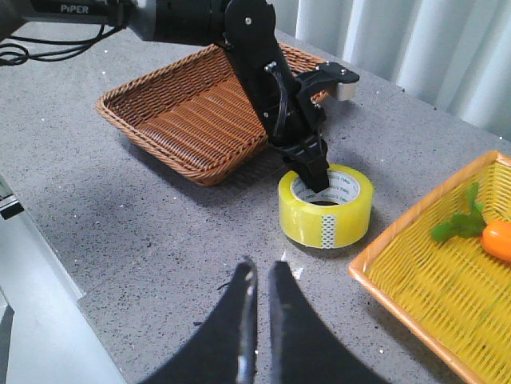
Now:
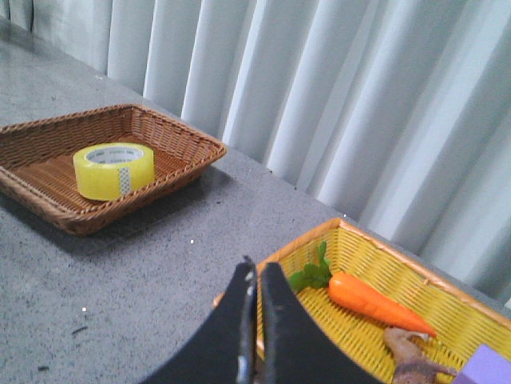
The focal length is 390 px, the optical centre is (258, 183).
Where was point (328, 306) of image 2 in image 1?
[481, 258]
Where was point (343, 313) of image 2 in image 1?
[500, 266]
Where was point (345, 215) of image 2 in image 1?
[501, 138]
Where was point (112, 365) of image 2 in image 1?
hidden
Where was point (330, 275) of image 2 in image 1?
[484, 224]
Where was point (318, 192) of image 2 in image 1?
[465, 110]
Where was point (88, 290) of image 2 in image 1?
[226, 244]
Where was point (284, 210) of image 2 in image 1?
[421, 139]
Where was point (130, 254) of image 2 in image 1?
[259, 205]
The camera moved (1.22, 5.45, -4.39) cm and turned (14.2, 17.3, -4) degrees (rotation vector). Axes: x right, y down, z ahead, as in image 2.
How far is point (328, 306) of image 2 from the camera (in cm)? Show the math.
Same point in image 1: (481, 258)
Lens distortion: small
With the camera's turn undone = (481, 258) rotated by (-14.2, -17.3, 4) degrees = (347, 362)
Disparity in y = 362 − 306 = 56 px
Pixels from centre = 362 − 183 = 179 px
Depth = (focal length × move down − pixels from centre × move ahead) ÷ disparity = (390 × 5.45 − 179 × (-4.39)) ÷ 56 = (2125.5 − (-785.81)) ÷ 56 = 2911.31 ÷ 56 = 52.0 cm
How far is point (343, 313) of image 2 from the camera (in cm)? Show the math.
Same point in image 1: (500, 266)
Lens distortion: small
With the camera's turn undone = (500, 266) rotated by (-14.2, -17.3, 4) degrees = (363, 370)
Disparity in y = 370 − 313 = 57 px
Pixels from centre = 370 − 183 = 187 px
Depth = (focal length × move down − pixels from centre × move ahead) ÷ disparity = (390 × 5.45 − 187 × (-4.39)) ÷ 57 = (2125.5 − (-820.93)) ÷ 57 = 2946.43 ÷ 57 = 51.7 cm
